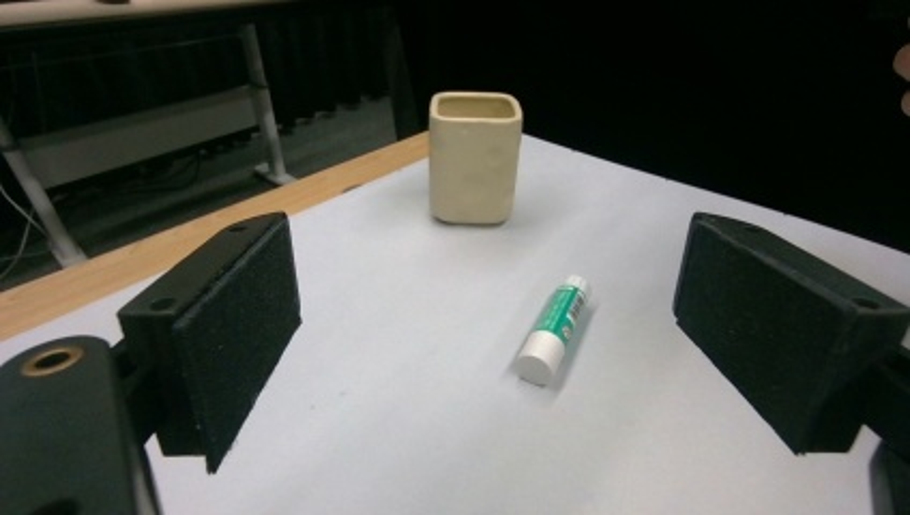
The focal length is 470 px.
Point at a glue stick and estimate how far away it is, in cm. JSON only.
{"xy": [539, 359], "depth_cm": 29.1}
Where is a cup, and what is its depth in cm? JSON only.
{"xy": [466, 181], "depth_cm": 42.4}
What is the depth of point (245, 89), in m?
1.712
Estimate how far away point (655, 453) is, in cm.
26.4
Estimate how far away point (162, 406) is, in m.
0.061
